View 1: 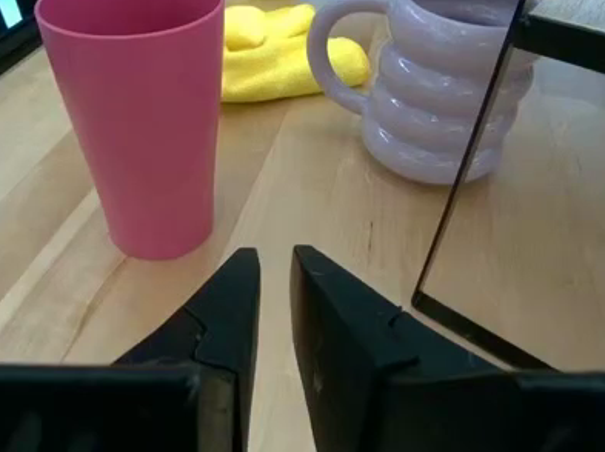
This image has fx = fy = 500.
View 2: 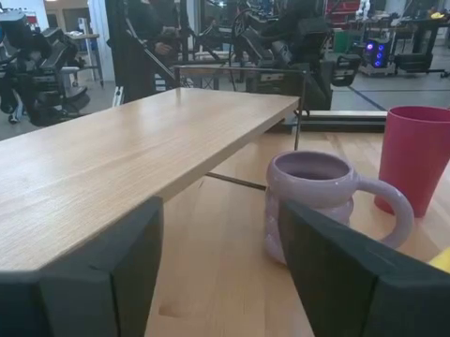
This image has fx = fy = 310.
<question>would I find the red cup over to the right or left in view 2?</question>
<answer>right</answer>
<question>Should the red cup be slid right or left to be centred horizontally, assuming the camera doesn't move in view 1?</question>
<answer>right</answer>
